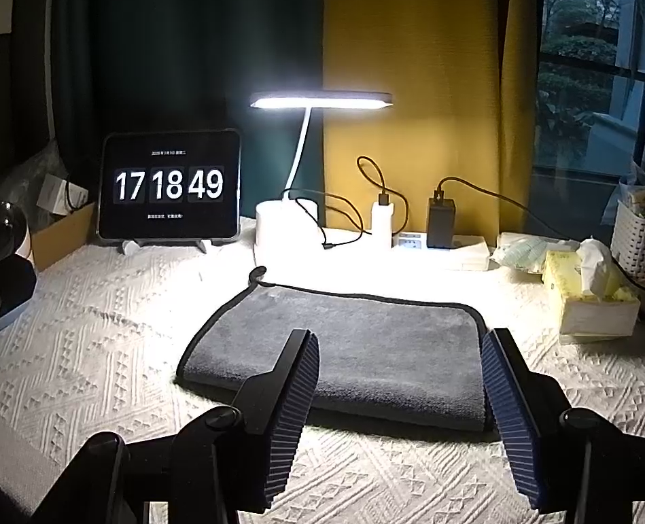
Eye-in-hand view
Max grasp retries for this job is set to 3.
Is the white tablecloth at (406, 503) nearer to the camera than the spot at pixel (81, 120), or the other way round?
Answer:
Looking at the spot at pixel (81, 120) and the white tablecloth at (406, 503), what sits nearer the lens is the white tablecloth at (406, 503).
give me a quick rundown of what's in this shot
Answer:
A folded grey cloth lies on a white textured table cover between two black gripper jaws, with a lit lamp, a clock display, chargers and a tissue pack behind it.
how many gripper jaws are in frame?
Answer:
two
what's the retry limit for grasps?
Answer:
3 retries
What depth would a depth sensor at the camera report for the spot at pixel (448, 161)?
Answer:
As far as I can tell, the spot at pixel (448, 161) is 591 mm from the camera.
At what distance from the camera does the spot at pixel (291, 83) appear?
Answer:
Relative to the camera, the spot at pixel (291, 83) sits at a depth of 625 mm.
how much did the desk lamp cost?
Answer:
Can't tell the lamp's price from a photo.
